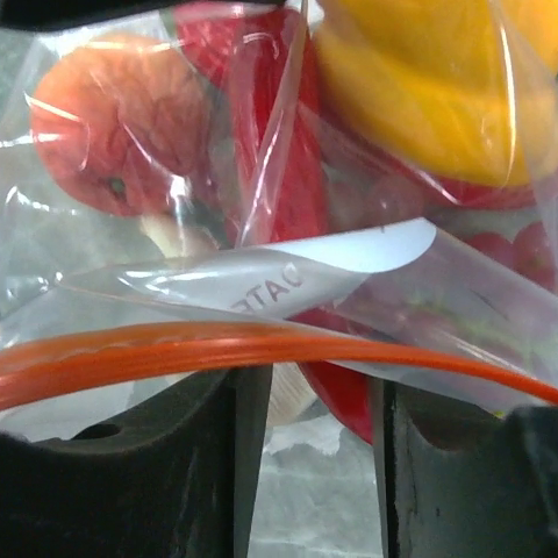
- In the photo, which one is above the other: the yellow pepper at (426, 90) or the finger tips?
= the yellow pepper at (426, 90)
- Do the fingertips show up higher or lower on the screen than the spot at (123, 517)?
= higher
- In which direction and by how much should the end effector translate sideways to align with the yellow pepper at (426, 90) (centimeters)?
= 2.7 to the right
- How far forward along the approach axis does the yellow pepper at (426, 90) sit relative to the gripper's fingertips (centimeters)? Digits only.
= 3.3
